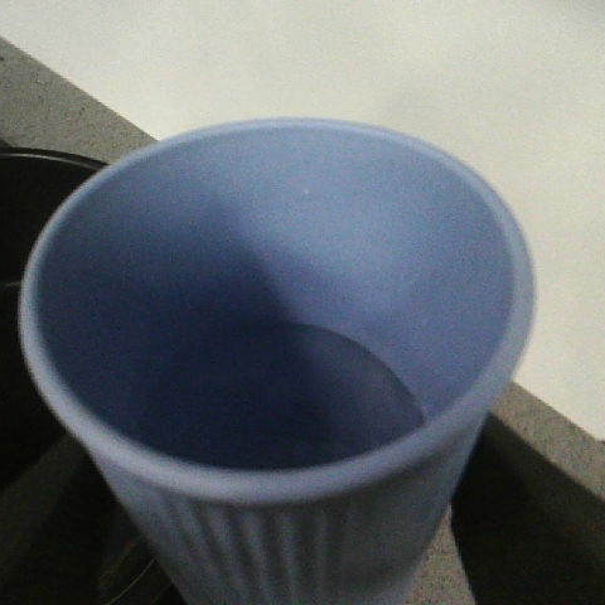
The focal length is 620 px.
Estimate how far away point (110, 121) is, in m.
0.55
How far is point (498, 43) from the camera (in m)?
0.34
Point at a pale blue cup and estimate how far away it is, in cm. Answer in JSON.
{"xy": [349, 230], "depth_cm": 14.3}
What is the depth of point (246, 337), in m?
0.16
